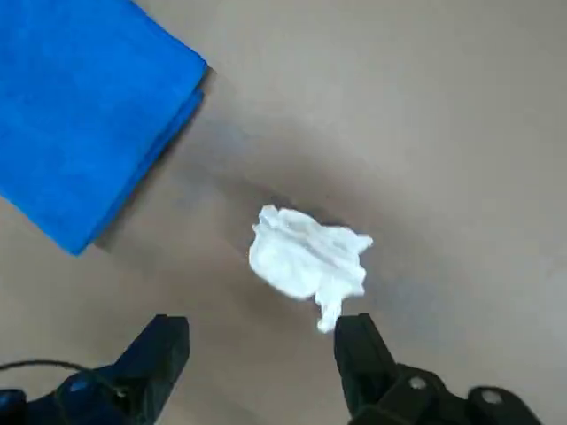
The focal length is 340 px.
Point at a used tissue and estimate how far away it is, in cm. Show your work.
Location: (307, 258)
Endpoints: (250, 251), (363, 289)
Size in the image = √((363 - 250)² + (289 - 251)²) = 119 px
Actual size ≈ 9.6 cm
Distance from the camera = focal length · actual size / size in the image = 340 · 9.6 / 119 = 27.4 cm
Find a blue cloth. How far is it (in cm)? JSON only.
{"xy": [99, 88], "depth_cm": 24.6}
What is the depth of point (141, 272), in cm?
30.2
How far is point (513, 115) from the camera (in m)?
0.249
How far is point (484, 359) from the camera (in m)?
0.293
